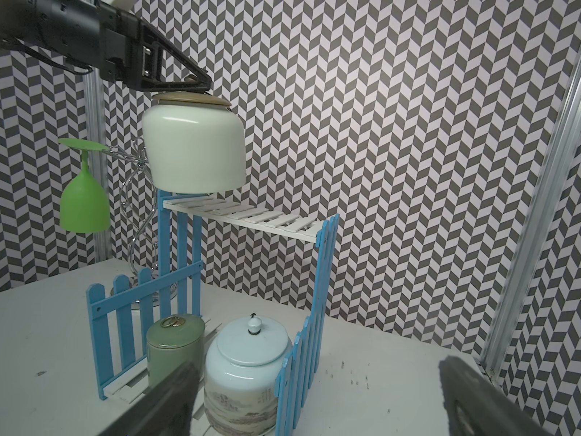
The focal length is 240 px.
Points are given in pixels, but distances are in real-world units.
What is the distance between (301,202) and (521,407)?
1.946ft

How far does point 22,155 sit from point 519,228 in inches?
47.06

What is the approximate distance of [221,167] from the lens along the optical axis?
0.317 m

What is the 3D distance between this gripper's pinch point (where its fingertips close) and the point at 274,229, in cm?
26.6

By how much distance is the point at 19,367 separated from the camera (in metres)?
0.404

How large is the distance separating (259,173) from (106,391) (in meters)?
0.489

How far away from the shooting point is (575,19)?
1.393 feet

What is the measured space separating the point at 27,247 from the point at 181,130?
73.9 centimetres

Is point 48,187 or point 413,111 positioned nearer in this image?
point 413,111

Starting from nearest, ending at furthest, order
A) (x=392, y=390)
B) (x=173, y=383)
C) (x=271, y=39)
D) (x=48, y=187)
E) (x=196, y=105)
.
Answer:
(x=173, y=383)
(x=196, y=105)
(x=392, y=390)
(x=271, y=39)
(x=48, y=187)

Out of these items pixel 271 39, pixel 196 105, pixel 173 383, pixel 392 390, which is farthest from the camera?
pixel 271 39

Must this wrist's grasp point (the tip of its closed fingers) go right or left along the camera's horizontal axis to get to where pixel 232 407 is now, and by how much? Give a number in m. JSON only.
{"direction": "left", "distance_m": 0.079}

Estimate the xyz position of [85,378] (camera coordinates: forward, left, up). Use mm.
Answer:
(396, 327, -239)

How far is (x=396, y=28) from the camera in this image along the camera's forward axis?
0.509 meters

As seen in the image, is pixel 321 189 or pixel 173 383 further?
pixel 321 189

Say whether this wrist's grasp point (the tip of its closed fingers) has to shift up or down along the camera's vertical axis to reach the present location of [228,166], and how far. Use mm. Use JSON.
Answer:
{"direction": "up", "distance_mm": 116}

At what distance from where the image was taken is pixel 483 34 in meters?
0.468

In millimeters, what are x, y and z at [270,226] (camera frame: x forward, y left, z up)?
(356, 27, -13)

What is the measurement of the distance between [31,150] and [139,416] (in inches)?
35.87

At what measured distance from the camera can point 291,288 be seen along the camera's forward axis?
66.9cm

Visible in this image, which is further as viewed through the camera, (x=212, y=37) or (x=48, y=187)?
(x=48, y=187)

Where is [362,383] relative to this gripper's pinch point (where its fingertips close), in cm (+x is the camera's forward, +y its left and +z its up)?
(36.0, -12.9, -24.4)

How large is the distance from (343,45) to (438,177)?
34.1 cm

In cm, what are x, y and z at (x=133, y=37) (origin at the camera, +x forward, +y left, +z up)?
(27.1, 16.4, 17.6)

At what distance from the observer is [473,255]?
1.730 feet

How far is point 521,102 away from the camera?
46.5 centimetres

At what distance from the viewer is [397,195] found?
1.830 feet
